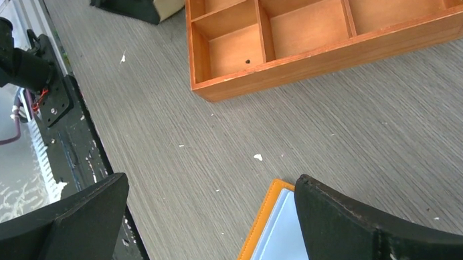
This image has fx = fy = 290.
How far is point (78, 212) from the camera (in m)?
0.097
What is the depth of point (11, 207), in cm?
51.8
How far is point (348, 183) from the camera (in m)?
0.281
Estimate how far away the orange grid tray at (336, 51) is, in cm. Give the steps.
Real span ≈ 25.9 cm
Opposite edges: (188, 41), (447, 41)
Span in pixels = 447 - 188 = 259 px
Depth = focal length · real span / span in pixels = 290 · 25.9 / 259 = 29.0 cm
